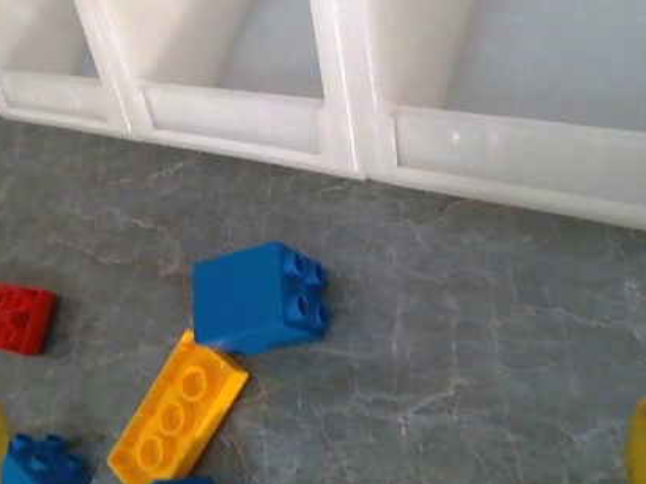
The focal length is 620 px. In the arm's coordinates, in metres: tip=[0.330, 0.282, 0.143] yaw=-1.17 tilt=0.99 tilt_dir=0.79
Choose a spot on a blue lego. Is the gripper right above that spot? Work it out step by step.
Blue lego: at (259, 298)
Spot straight below the gripper: (512, 453)
Offset right in the picture ≈ -0.075 m
Offset up in the picture ≈ 0.051 m
Picture right, in the arm's axes = (cos(yaw), sin(yaw)) = (cos(-1.17), sin(-1.17)) = (0.390, -0.921)
Picture up, in the arm's axes = (-sin(yaw), cos(yaw)) = (0.921, 0.390)
Move = offset right * picture right + offset up * picture up = -0.075 * (0.390, -0.921) + 0.051 * (0.921, 0.390) = (0.018, 0.089) m
Goal = tip + move = (0.330, 0.282) + (0.018, 0.089) = (0.348, 0.371) m
Length of the move = sqrt(0.018^2 + 0.089^2) = 0.091 m
Lined up (within 0.02 m)? 0.091 >= 0.02, so no
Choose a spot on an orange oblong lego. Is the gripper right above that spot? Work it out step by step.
Orange oblong lego: at (175, 412)
Spot straight below the gripper: (512, 453)
Offset right in the picture ≈ -0.131 m
Offset up in the picture ≈ 0.017 m
Picture right, in the arm's axes = (cos(yaw), sin(yaw)) = (cos(-1.17), sin(-1.17)) = (0.390, -0.921)
Picture up, in the arm's axes = (-sin(yaw), cos(yaw)) = (0.921, 0.390)
Move = offset right * picture right + offset up * picture up = -0.131 * (0.390, -0.921) + 0.017 * (0.921, 0.390) = (-0.035, 0.127) m
Goal = tip + move = (0.330, 0.282) + (-0.035, 0.127) = (0.295, 0.409) m
Length of the move = sqrt((-0.035)^2 + 0.127^2) = 0.132 m
Lined up (within 0.02 m)? 0.132 >= 0.02, so no
